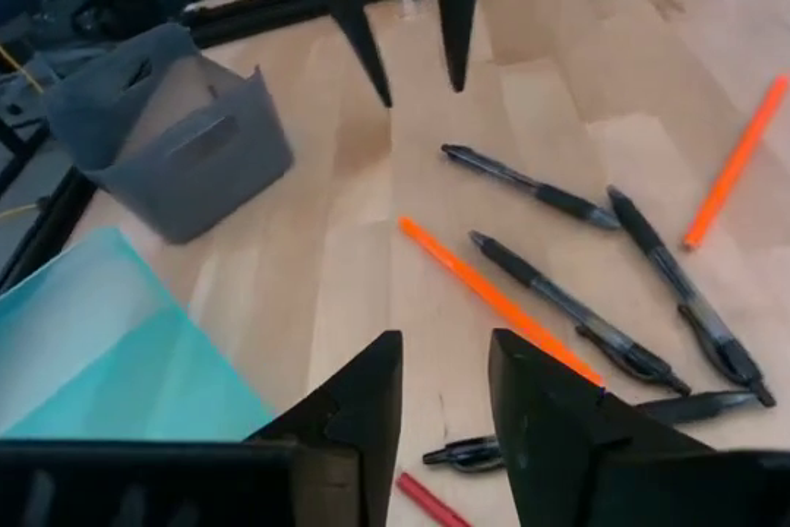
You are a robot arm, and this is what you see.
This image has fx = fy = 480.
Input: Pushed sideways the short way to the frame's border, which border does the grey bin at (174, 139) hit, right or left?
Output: Left.
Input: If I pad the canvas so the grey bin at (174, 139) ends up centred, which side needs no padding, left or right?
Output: Right.
